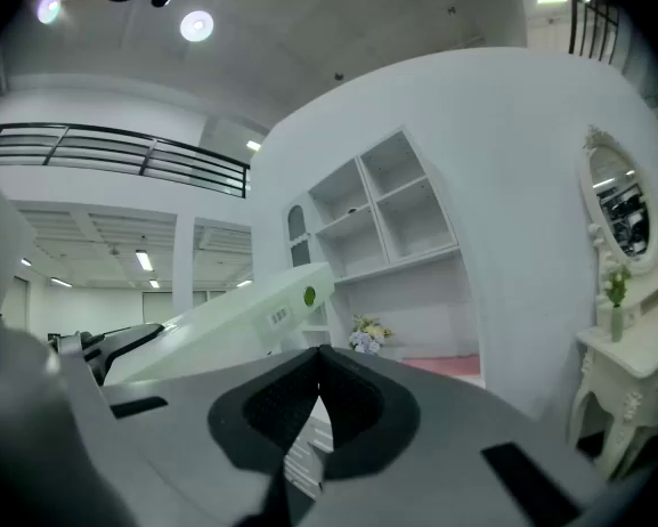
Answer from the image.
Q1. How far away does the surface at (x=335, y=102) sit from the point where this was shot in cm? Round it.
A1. 129

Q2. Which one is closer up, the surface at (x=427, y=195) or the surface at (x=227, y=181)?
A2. surface at (x=427, y=195)

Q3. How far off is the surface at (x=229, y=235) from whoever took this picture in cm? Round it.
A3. 244

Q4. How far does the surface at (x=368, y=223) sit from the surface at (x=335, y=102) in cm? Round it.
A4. 136

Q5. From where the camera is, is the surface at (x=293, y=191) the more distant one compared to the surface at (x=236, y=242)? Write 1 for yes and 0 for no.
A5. 0

